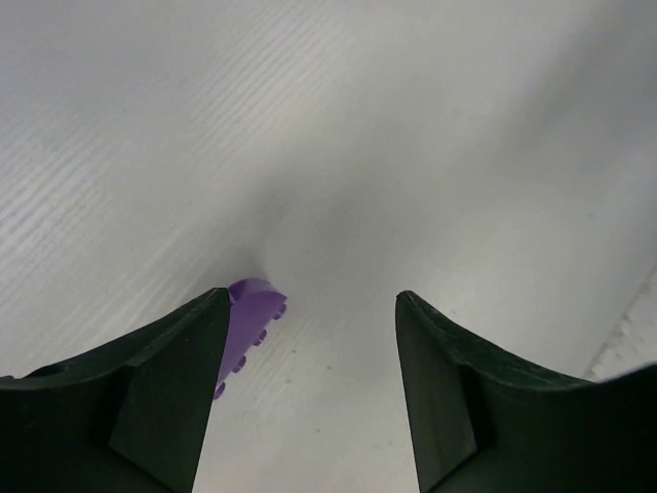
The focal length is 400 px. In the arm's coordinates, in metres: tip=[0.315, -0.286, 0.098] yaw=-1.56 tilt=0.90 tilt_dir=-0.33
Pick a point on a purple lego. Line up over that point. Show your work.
Purple lego: pixel (257, 303)
Where the gripper would land: (268, 279)
Gap right in the image ≈ -0.010 m
Gap up in the image ≈ -0.009 m
Image right, in the arm's axes = (cos(yaw), sin(yaw)) = (cos(-1.56), sin(-1.56)) = (0.011, -1.000)
Image up, in the arm's axes = (-sin(yaw), cos(yaw)) = (1.000, 0.011)
Move = gap right * image right + gap up * image up = -0.010 * (0.011, -1.000) + (-0.009) * (1.000, 0.011) = (-0.009, 0.010) m
Goal = tip + move = (0.315, -0.286) + (-0.009, 0.010) = (0.306, -0.276) m
Distance to move = sqrt((-0.009)^2 + 0.010^2) = 0.013 m
Lined up already (within 0.02 m)? 0.013 < 0.02, so yes
